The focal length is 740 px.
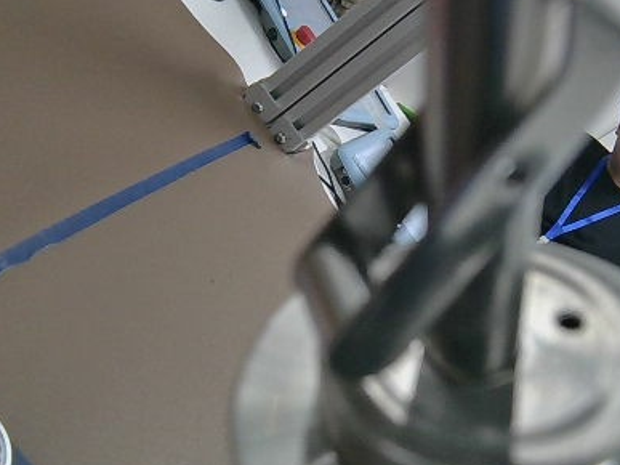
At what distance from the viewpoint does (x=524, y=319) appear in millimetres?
148

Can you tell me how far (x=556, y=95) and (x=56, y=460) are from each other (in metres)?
0.298

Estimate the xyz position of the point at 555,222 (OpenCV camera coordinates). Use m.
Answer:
(0.593, -0.025, 1.748)

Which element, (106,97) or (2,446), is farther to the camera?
(106,97)

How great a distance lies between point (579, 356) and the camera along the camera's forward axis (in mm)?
139

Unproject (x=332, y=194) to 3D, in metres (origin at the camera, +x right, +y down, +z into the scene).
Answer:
(0.029, -0.047, 0.933)

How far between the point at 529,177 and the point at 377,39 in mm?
487

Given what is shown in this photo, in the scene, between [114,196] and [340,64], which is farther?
[340,64]

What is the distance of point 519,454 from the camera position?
0.124 m

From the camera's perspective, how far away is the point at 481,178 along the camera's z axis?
120 mm

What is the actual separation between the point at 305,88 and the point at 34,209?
27.5 cm

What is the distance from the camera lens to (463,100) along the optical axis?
0.118m

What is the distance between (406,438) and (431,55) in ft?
0.218

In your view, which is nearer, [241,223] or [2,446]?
[2,446]

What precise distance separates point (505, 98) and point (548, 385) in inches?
2.17

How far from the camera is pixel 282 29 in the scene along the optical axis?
101.8 centimetres

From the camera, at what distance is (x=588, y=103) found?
4.50 inches

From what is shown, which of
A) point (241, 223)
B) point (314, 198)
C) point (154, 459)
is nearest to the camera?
point (154, 459)

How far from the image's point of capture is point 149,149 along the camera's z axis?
0.515 meters

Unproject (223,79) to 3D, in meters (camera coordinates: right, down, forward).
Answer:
(-0.073, -0.131, 0.644)

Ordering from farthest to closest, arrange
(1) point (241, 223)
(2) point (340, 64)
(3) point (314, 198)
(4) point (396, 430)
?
(3) point (314, 198) > (2) point (340, 64) > (1) point (241, 223) > (4) point (396, 430)

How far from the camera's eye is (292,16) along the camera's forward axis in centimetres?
107.3

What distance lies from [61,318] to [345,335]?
0.915 feet
